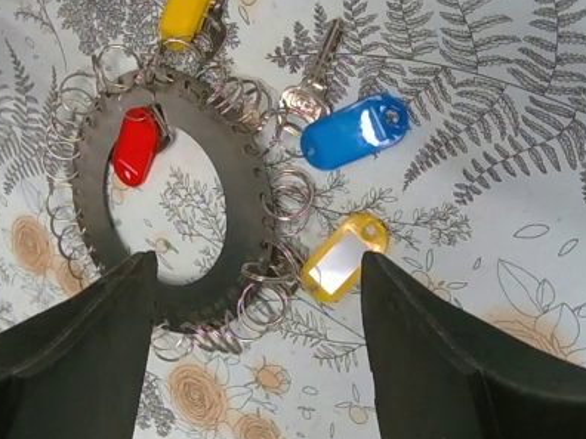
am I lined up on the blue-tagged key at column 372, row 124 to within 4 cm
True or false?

false

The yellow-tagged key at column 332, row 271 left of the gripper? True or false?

false

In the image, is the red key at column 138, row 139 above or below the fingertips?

above

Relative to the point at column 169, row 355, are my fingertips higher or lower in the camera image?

higher

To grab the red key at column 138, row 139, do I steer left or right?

left

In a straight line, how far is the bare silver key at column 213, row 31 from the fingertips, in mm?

approximately 153 mm

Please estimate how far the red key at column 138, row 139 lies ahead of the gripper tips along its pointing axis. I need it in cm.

approximately 13 cm

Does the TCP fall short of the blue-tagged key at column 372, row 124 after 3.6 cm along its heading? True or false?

true

